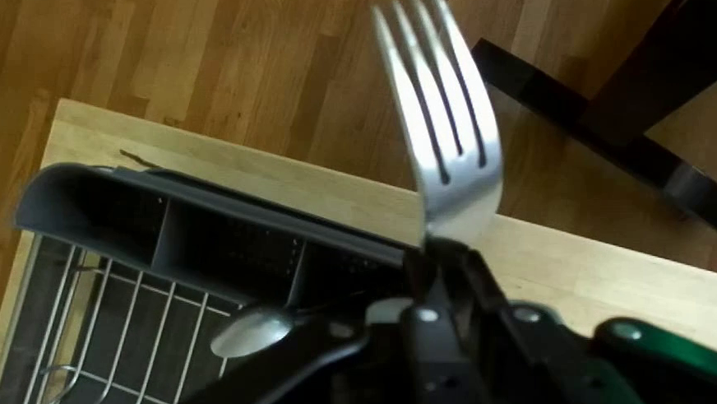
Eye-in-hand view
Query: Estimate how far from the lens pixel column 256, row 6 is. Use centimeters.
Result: 153.5 centimeters.
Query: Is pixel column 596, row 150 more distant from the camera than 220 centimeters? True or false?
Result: False.
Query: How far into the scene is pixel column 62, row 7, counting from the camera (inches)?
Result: 64.2 inches or so.
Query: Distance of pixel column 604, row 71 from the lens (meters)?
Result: I'd estimate 1.364 meters.
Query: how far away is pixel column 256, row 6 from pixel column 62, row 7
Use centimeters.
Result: It comes to 56.0 centimeters.
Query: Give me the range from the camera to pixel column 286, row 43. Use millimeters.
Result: Close to 1512 millimeters.
